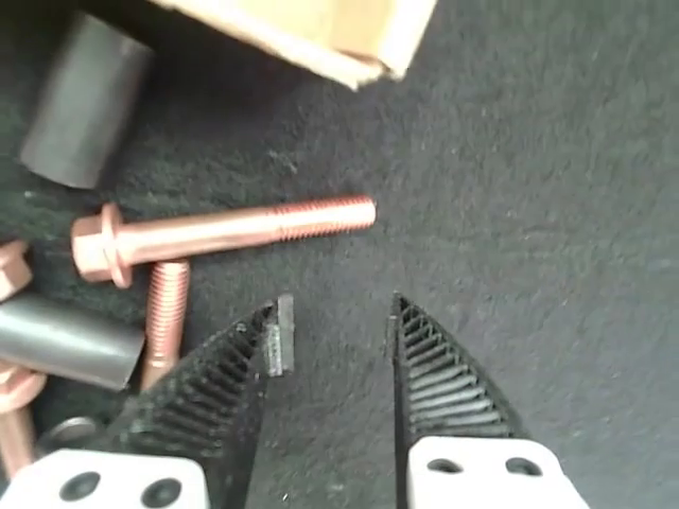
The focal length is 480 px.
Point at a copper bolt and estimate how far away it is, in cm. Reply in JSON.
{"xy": [168, 291], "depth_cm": 13.8}
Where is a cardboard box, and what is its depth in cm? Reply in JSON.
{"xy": [387, 36], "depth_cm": 9.9}
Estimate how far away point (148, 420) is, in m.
0.086
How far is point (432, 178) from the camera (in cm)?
15.6
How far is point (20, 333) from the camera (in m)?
0.123
